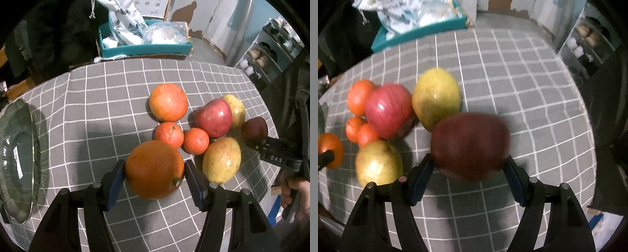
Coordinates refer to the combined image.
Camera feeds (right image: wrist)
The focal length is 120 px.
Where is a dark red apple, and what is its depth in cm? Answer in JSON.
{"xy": [470, 145], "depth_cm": 8.8}
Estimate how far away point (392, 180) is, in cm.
10.2
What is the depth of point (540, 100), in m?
0.162
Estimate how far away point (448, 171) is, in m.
0.098
